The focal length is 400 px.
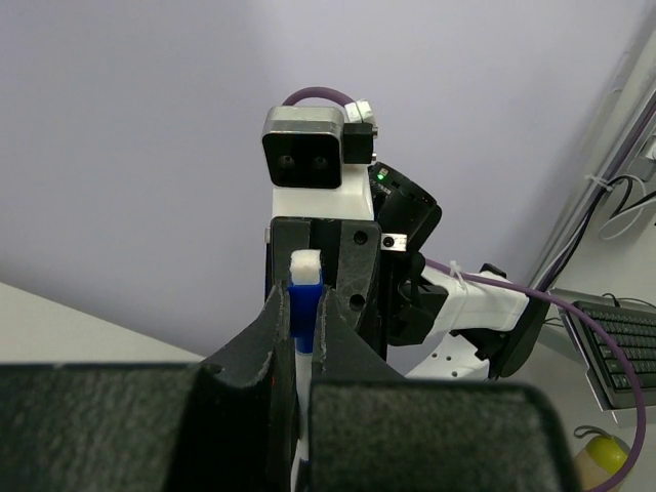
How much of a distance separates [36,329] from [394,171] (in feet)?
2.184

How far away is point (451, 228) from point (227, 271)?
0.412m

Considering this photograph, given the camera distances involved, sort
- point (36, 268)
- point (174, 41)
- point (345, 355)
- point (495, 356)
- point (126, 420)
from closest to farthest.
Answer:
point (126, 420)
point (345, 355)
point (495, 356)
point (174, 41)
point (36, 268)

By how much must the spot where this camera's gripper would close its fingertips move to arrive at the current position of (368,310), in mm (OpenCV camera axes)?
(27, 13, 49)

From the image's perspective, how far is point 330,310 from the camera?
0.381 feet

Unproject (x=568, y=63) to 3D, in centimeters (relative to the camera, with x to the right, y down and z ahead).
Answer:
(37.1, -28.5, 60.9)

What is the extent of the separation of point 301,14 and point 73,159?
463mm

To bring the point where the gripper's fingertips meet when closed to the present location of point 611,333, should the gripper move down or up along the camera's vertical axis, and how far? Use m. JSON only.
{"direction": "down", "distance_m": 0.106}

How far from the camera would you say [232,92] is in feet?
2.123

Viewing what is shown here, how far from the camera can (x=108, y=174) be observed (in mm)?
702

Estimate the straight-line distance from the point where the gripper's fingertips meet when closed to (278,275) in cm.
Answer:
5.3

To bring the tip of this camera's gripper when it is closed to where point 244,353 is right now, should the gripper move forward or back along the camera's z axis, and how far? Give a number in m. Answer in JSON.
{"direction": "back", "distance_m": 0.065}

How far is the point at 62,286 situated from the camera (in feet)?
2.544

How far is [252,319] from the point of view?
77.3 cm

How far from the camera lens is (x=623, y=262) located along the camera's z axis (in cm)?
74.1

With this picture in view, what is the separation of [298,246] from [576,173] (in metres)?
0.640

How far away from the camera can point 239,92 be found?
25.45 inches

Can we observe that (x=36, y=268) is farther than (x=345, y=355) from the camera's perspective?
Yes

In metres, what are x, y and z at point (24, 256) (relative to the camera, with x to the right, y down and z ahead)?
(-0.581, 0.016, 0.762)

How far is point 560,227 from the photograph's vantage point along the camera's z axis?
0.670m

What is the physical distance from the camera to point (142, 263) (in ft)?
2.460

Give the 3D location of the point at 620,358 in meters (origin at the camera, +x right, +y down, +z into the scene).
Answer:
(0.401, 0.149, 0.540)

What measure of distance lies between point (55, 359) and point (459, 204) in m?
0.694

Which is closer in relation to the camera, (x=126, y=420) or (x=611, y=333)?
(x=126, y=420)

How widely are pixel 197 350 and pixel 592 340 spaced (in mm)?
678

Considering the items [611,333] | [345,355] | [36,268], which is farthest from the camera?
[36,268]

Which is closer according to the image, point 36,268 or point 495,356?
point 495,356
